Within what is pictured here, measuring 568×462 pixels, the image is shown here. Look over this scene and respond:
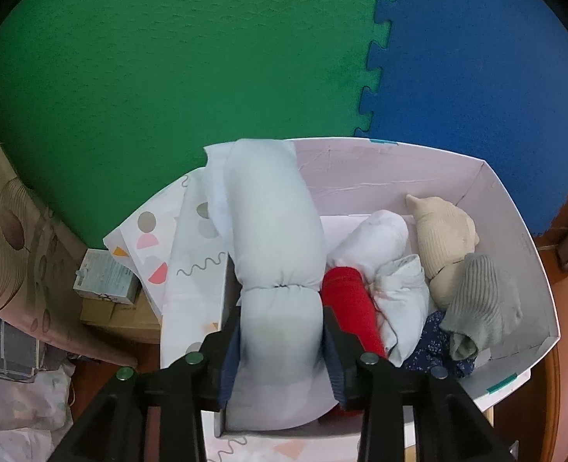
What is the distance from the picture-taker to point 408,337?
162 mm

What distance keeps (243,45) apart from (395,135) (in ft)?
0.93

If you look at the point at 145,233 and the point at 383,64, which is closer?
the point at 383,64

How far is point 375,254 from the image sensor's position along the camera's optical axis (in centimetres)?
21.8

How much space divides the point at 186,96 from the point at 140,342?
698 millimetres

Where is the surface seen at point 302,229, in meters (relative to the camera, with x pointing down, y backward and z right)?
(-0.001, -0.097, 0.007)

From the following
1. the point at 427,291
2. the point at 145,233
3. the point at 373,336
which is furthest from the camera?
the point at 145,233

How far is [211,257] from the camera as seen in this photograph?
26.9 centimetres

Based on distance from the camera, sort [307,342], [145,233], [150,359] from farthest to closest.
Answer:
[150,359]
[145,233]
[307,342]

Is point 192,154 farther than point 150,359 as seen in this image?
No

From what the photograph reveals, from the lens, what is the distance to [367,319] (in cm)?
14.8

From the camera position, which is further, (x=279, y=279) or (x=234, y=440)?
(x=234, y=440)

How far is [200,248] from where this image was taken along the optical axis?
273mm

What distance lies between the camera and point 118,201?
40.5cm

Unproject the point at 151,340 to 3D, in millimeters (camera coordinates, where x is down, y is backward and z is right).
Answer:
(309, -558, -382)

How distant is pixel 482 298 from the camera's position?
14.1 cm

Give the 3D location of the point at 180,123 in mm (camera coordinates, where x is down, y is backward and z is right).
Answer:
(-167, -317, -156)

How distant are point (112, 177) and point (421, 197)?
1.672ft

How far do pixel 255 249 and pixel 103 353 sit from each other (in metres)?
0.60

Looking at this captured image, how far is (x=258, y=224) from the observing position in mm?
93

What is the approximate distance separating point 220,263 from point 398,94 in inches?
14.07

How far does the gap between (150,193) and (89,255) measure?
30.1 centimetres

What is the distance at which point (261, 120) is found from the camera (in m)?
0.34
